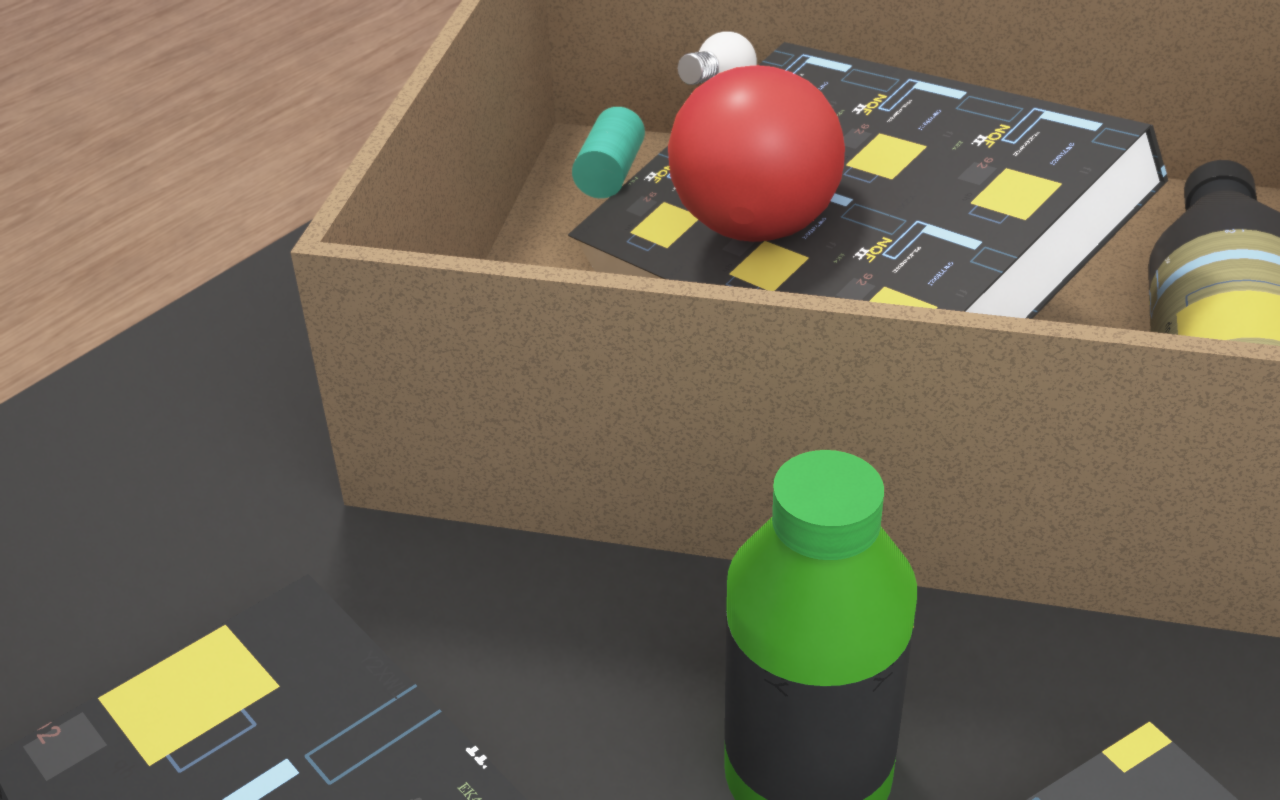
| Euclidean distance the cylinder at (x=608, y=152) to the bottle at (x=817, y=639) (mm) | 321 |
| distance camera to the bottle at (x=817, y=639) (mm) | 420 |
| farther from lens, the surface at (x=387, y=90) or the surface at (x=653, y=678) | surface at (x=387, y=90) |
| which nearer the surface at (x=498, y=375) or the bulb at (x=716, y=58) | surface at (x=498, y=375) |
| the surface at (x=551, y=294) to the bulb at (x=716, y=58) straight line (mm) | 223 |
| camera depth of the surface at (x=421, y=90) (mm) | 604 |
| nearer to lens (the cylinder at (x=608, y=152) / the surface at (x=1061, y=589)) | surface at (x=1061, y=589) |
